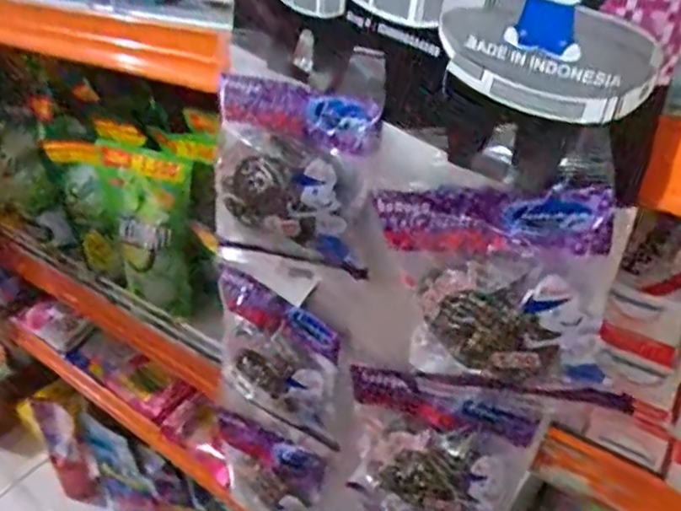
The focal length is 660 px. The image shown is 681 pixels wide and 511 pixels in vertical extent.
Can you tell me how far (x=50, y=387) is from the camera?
1.309 meters

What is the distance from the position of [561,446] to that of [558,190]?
0.210 m

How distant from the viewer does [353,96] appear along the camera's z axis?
0.918ft

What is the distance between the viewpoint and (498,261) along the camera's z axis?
0.249 metres

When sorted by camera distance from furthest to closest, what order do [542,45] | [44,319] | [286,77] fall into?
[44,319] → [286,77] → [542,45]

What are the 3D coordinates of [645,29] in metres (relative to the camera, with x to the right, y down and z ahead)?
(0.095, -0.071, 0.206)

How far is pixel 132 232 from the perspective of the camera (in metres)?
0.658

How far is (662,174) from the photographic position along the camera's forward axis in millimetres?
263

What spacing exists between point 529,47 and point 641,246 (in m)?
0.143

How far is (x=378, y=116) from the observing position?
0.276 metres

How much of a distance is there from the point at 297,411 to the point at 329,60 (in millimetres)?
202

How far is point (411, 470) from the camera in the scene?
34.4 centimetres

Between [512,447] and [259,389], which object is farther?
[259,389]

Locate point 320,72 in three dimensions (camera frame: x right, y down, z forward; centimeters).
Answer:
(-0.9, -8.0, 29.0)

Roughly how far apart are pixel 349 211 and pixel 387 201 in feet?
0.094

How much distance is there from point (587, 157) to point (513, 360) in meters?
0.082

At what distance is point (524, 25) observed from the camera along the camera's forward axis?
0.215 meters

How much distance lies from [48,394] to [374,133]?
123.9 centimetres

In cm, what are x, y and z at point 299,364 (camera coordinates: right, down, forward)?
(-2.3, 6.1, 36.6)

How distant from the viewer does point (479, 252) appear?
0.835 ft

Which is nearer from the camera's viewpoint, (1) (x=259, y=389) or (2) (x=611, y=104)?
(2) (x=611, y=104)

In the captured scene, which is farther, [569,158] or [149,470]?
[149,470]

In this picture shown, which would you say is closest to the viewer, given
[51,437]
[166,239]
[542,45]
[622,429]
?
[542,45]
